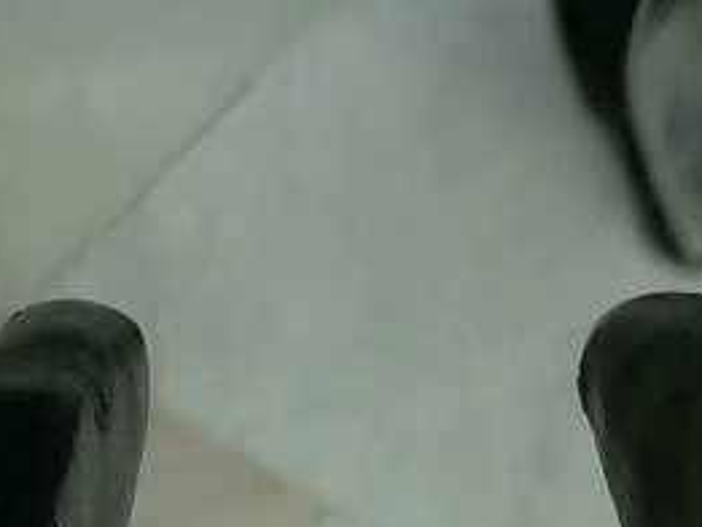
The distance between the lens and pixel (229, 280) is 659 mm.
Pixel (380, 410) lies at roughly 665 mm from the camera.
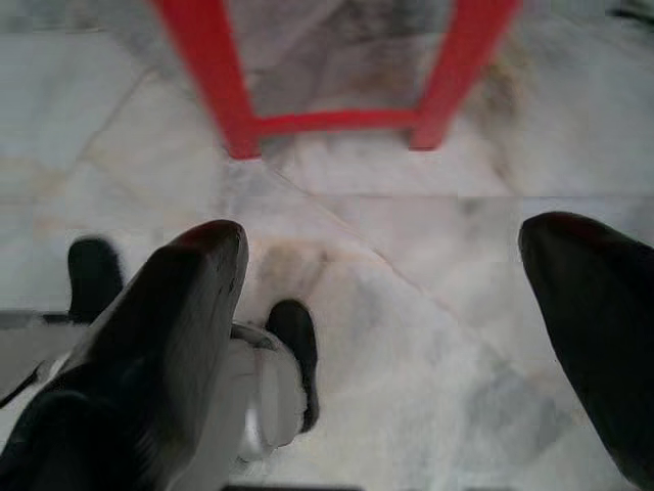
The distance between the lens and pixel (125, 252) is 637 mm.
Pixel (571, 243) lies at roughly 81 mm from the camera.
